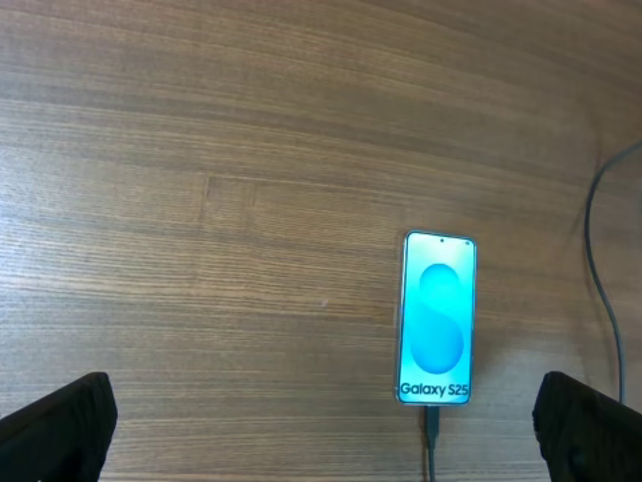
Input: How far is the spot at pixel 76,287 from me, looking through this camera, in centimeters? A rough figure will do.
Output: 31 cm
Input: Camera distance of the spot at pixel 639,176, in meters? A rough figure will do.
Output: 0.47 m
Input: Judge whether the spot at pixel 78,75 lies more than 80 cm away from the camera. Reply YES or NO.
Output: NO
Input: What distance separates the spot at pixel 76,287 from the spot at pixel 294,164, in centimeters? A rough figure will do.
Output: 19 cm
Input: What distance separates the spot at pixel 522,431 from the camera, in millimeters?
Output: 391 mm
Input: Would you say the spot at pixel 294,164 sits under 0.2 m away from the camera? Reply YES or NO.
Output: NO
